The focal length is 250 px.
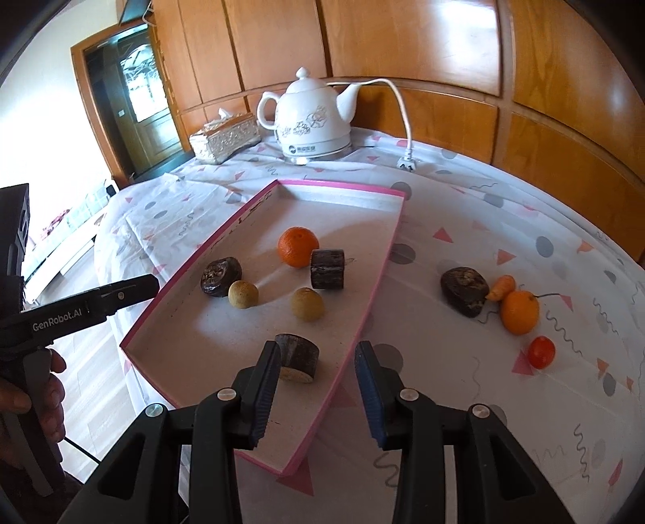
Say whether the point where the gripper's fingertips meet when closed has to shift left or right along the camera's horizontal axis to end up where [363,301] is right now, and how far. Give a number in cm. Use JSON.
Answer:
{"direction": "right", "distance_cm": 3.9}

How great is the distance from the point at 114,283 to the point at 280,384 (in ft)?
0.463

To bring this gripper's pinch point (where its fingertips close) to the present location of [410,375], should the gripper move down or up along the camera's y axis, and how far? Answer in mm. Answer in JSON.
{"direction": "down", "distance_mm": 32}

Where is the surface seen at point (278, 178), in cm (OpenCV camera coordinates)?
(-6.4, -17.6, 39.3)

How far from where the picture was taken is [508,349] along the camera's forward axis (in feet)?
0.530

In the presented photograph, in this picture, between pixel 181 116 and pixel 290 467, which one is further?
pixel 181 116

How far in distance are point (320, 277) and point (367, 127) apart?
0.448 metres

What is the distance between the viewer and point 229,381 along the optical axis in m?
0.173

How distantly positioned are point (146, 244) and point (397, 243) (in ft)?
1.244

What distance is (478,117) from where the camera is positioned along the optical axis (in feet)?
0.955

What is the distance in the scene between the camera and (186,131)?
1104 millimetres

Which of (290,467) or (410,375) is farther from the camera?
(410,375)

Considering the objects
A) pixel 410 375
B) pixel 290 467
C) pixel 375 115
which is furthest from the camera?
pixel 375 115

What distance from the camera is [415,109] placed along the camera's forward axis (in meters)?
0.365

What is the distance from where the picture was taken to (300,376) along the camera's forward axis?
153mm

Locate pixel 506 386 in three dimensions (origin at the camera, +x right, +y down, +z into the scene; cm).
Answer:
(15.2, 8.4, 14.2)

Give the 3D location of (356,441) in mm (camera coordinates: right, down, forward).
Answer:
(26, 105, 137)

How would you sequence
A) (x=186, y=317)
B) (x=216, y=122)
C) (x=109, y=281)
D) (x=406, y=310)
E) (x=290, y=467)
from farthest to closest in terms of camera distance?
(x=216, y=122) > (x=109, y=281) > (x=186, y=317) > (x=406, y=310) > (x=290, y=467)

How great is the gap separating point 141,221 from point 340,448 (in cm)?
53.1

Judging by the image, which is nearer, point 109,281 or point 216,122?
point 109,281

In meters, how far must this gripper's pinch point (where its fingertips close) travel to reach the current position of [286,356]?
0.032

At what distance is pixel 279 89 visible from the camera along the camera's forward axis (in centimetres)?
55.0

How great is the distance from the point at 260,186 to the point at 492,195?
1.189 ft

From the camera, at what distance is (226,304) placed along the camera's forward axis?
227mm

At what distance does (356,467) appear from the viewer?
0.125 meters

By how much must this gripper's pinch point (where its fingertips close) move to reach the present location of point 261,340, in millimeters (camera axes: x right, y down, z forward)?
(-47, 12, 67)

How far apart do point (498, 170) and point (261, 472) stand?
51.7cm
